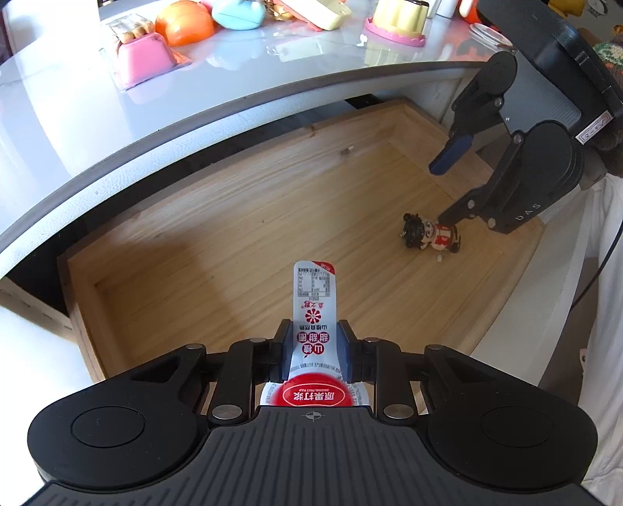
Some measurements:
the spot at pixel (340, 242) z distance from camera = 289 millimeters
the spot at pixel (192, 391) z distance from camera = 72 millimeters
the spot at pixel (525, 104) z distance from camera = 123 millimeters
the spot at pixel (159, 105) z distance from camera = 103 millimeters
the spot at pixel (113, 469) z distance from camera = 34 millimeters
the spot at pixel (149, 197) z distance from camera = 203 millimeters
